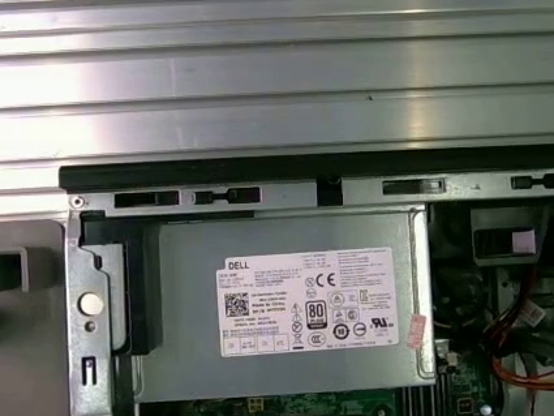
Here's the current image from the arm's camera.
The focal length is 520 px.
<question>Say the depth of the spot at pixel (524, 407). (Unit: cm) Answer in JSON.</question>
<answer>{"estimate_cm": 36.1}</answer>
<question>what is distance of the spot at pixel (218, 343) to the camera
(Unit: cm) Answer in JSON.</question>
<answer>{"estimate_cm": 21.7}</answer>
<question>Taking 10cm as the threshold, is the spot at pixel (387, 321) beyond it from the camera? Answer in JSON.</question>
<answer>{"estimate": true}</answer>
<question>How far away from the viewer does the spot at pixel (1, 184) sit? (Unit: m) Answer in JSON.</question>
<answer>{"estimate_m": 0.370}</answer>
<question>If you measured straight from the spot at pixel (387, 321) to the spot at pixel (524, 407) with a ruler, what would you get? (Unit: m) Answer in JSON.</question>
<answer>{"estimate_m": 0.207}</answer>
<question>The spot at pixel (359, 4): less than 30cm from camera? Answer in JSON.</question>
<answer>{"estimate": false}</answer>
